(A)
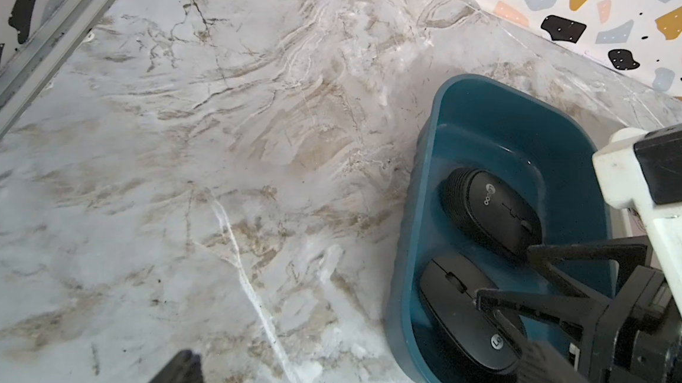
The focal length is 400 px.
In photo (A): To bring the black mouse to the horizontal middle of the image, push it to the left.
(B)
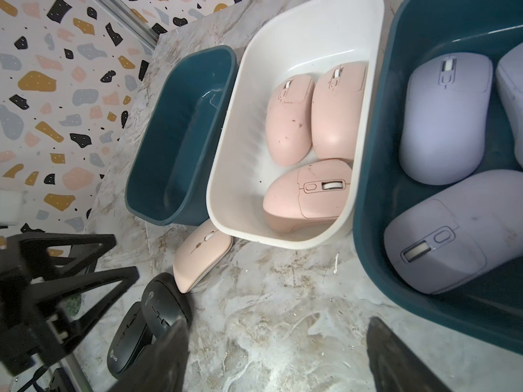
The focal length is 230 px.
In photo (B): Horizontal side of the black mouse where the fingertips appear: right
